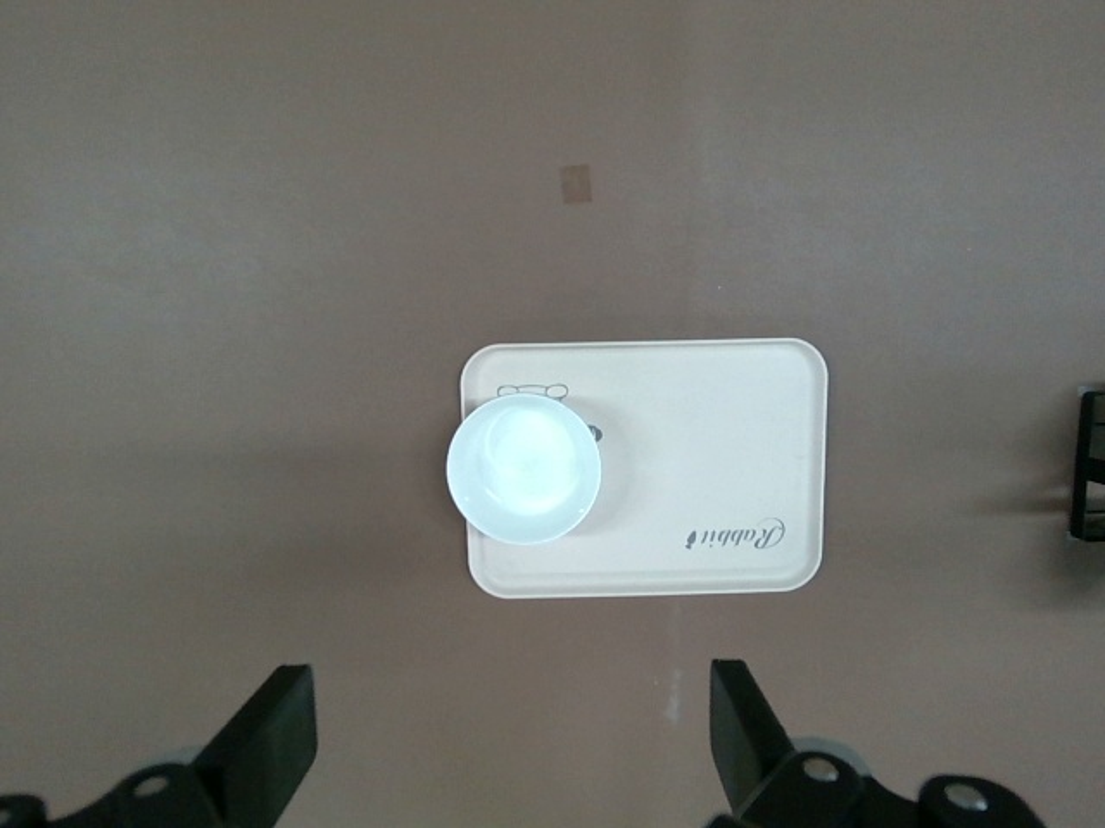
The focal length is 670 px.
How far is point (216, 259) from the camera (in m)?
0.549
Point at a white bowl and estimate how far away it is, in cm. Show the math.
Location: (524, 466)
Endpoints: (448, 469), (599, 469)
Size in the image = 599 - 448 = 151 px
Physical size ≈ 11.9 cm
Distance from the camera = focal length × physical size / size in the image = 670 × 11.9 / 151 = 52.8 cm
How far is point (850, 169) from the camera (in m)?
0.540
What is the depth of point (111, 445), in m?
0.571
